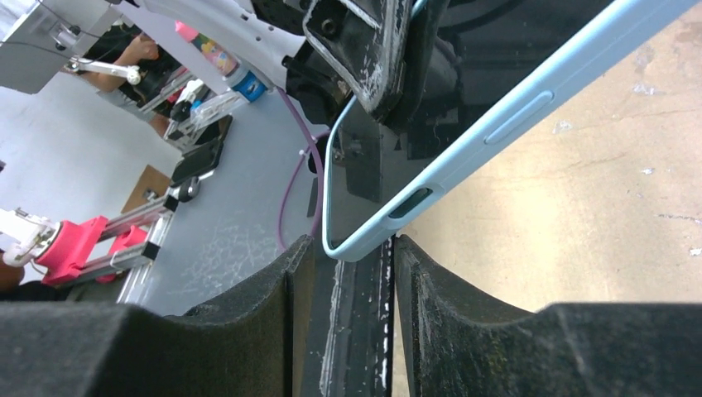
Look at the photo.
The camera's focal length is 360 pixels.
Question: Is the tool tip left of the light blue case @ (632, 20)? Return a boolean.
Answer: true

Question: How far into the scene is the light blue case @ (632, 20), counting from the camera? (in centimetres)
Answer: 6.7 centimeters

